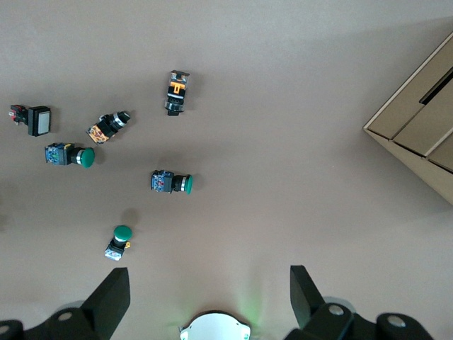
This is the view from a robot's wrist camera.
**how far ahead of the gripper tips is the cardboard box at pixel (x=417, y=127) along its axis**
around 0.260 meters

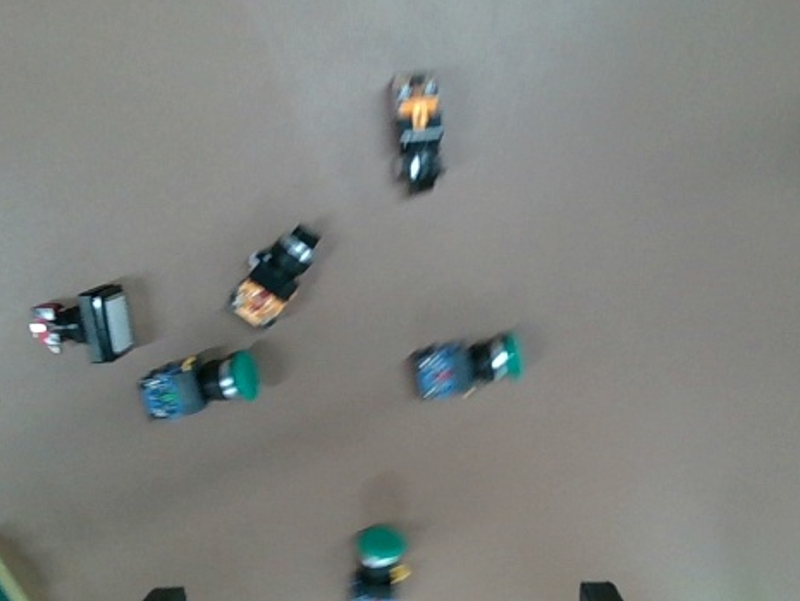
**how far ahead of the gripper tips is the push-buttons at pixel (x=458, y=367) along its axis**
around 0.339 meters

